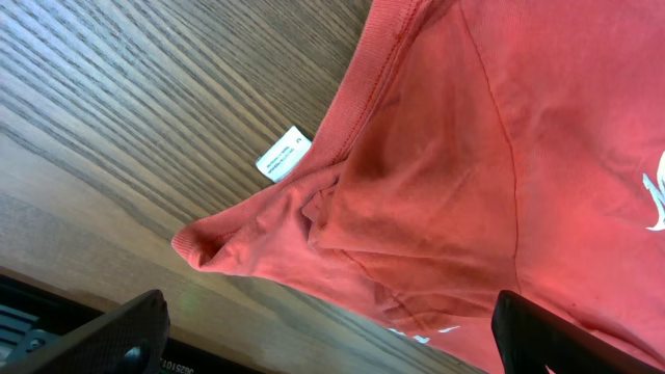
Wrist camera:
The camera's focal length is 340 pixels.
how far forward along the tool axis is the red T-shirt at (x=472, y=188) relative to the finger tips about 107 mm
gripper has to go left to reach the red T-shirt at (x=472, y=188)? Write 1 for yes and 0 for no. 0
